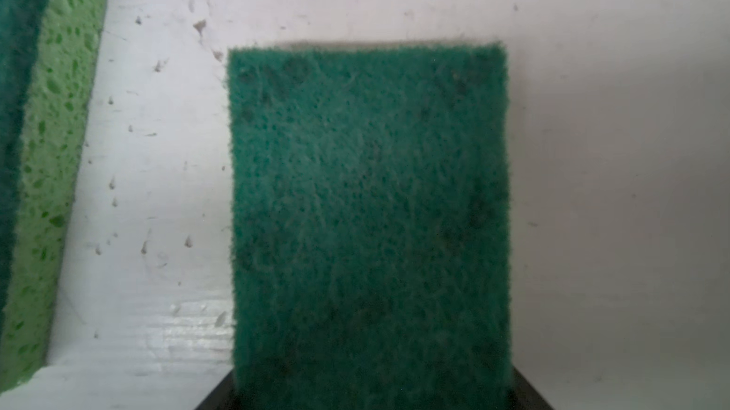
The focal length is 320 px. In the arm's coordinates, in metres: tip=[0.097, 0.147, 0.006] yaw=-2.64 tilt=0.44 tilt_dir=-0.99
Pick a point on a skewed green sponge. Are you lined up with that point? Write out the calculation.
Skewed green sponge: at (15, 2)
Spot straight below the gripper: (371, 370)
Gap right in the image ≈ -0.083 m
Gap up in the image ≈ 0.094 m
Image right, in the arm's axes = (cos(yaw), sin(yaw)) = (cos(-2.64), sin(-2.64)) = (-0.877, -0.481)
Image up, in the arm's axes = (-sin(yaw), cos(yaw)) = (0.481, -0.877)
Move = gap right × image right + gap up × image up = -0.083 × (-0.877, -0.481) + 0.094 × (0.481, -0.877) = (0.118, -0.043) m
Target = tip + move = (0.097, 0.147) + (0.118, -0.043) = (0.215, 0.104) m
Distance to move = √(0.118² + (-0.043)²) = 0.126 m
Lined up (within 0.02 m)? 0.126 ≥ 0.02, so no
